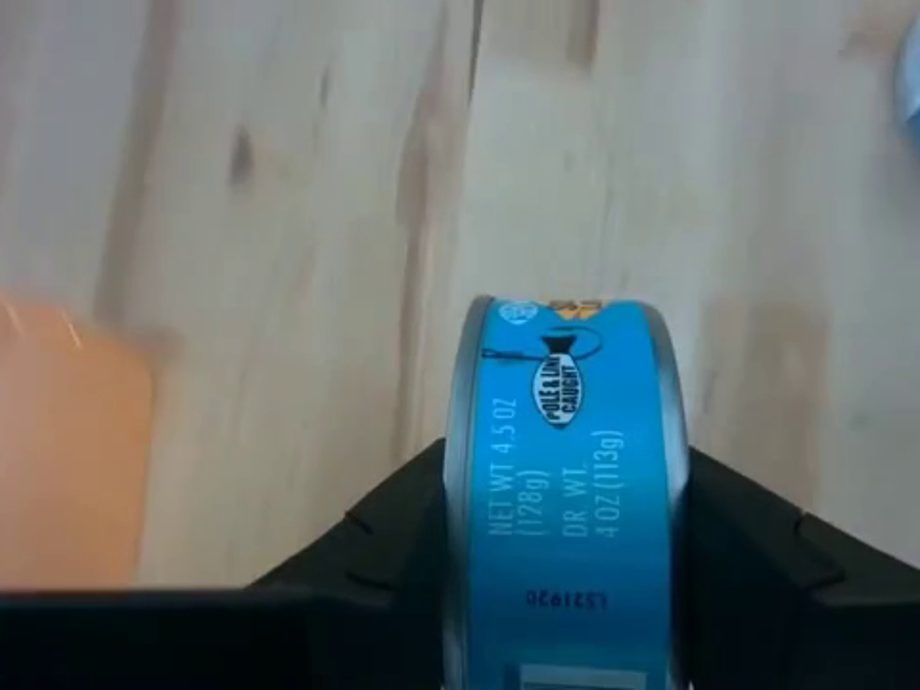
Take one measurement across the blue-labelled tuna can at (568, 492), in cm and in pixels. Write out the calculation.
Actual size ~ 3.2 cm
Opposite edges: (445, 492), (679, 492)
Size in the image = 679 - 445 = 234 px
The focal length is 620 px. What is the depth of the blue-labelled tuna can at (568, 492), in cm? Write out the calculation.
Distance from the camera = focal length * actual size / size in the image = 620 * 3.2 / 234 = 8.5 cm
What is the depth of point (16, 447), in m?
0.221
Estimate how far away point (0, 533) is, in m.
0.218
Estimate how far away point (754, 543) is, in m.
0.068
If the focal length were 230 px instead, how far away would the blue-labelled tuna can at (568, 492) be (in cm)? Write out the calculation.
Distance from the camera = focal length * actual size / size in the image = 230 * 3.2 / 234 = 3.1 cm
